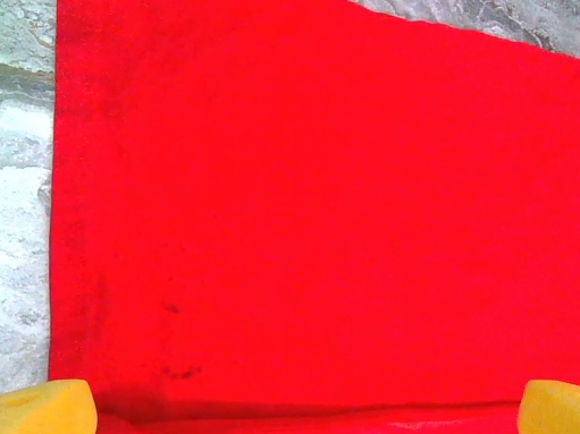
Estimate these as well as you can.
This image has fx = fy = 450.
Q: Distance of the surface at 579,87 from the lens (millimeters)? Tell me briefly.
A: The surface at 579,87 lies at roughly 332 millimeters from the camera.
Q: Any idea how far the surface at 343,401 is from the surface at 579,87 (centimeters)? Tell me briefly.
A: A string stretched from the surface at 343,401 to the surface at 579,87 would measure 28.8 centimeters.
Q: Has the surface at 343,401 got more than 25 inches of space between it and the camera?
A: no
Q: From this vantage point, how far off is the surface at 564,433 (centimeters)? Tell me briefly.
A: The distance from the camera to the surface at 564,433 is 7.6 centimeters.
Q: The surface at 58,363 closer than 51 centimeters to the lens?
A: yes
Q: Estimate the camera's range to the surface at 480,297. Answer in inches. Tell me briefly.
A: In this image, the depth of the surface at 480,297 is roughly 11.7 inches.
